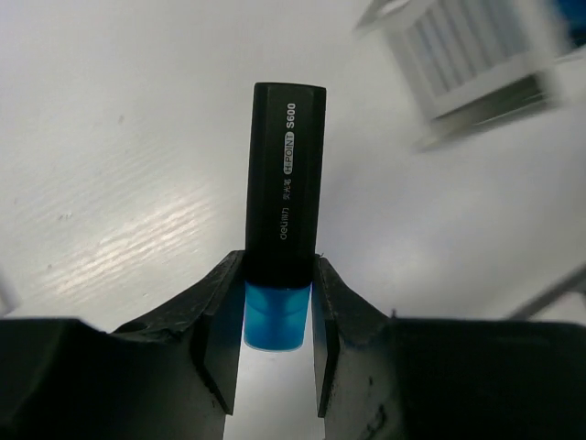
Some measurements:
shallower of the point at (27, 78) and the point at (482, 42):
point at (482, 42)
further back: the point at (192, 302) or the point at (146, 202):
point at (146, 202)
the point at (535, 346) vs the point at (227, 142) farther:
point at (227, 142)
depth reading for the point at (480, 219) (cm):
30.8
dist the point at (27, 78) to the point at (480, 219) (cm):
36.4
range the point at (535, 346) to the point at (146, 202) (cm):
26.2
